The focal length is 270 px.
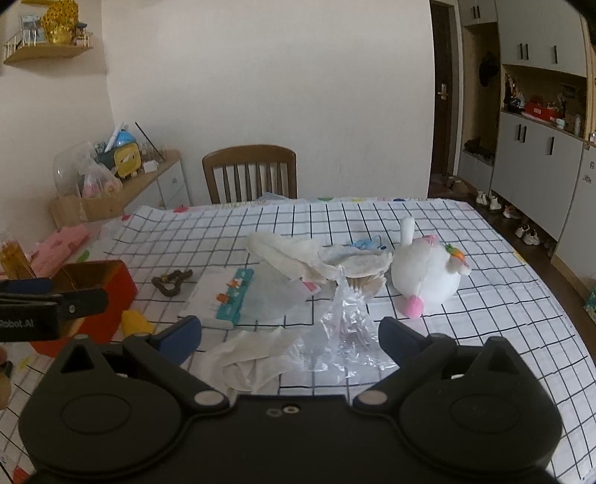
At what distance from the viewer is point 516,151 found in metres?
1.679

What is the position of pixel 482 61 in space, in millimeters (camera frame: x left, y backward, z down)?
(-2086, -1935, -2108)

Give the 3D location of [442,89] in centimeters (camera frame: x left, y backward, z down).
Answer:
(-168.1, -236.0, -183.6)

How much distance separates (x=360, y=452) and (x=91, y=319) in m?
0.411

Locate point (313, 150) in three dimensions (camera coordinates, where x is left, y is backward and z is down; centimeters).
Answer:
(-10.6, -128.7, -50.4)

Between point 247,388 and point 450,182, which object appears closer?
point 247,388

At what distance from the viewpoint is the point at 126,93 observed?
1.050 m

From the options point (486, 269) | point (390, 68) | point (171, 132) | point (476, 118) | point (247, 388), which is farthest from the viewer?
point (476, 118)

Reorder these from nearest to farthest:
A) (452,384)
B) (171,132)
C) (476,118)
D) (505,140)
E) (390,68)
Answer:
(452,384) < (390,68) < (171,132) < (505,140) < (476,118)

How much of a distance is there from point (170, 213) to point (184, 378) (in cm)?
72.2

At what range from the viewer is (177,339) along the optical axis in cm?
10.2

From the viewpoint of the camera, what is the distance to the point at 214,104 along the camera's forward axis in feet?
3.739

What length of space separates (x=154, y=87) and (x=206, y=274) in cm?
117.5

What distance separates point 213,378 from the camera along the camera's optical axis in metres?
0.288

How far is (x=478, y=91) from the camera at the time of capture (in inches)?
85.04

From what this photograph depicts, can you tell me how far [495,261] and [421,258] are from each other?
0.240 m

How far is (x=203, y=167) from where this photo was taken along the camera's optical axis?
4.054 feet

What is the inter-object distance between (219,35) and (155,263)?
110.3 centimetres

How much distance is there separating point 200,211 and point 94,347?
66.9 centimetres

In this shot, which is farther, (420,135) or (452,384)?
(420,135)

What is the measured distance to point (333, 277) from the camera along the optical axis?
15.58 inches

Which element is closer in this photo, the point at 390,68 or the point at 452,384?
the point at 452,384

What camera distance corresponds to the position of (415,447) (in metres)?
0.039
